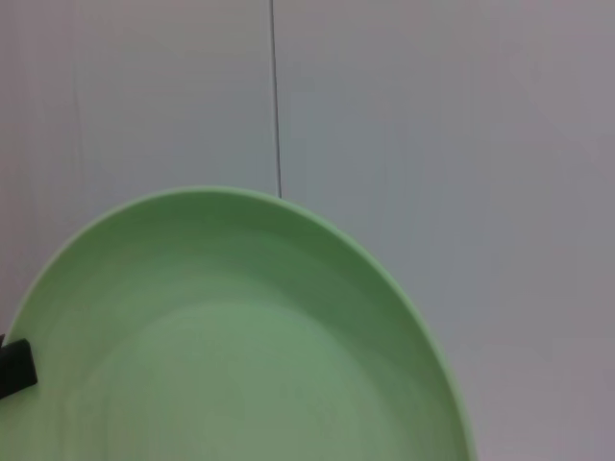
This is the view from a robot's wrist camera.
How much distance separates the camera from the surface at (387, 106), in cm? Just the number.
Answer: 39.9
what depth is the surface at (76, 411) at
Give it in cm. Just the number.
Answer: 32.4
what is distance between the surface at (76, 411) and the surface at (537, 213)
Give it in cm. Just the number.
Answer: 29.0
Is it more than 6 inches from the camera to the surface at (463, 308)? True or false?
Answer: True
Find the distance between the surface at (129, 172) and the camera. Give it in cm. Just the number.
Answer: 52.0
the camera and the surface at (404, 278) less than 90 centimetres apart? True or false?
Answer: True
